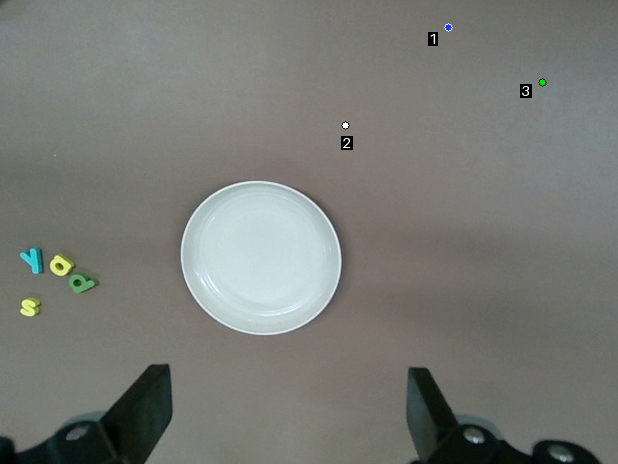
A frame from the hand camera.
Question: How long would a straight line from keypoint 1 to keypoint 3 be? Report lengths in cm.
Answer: 12.7

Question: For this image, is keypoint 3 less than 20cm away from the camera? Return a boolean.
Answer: false

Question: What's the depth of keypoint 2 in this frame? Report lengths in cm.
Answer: 47.6

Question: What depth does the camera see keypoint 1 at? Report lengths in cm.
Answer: 44.4

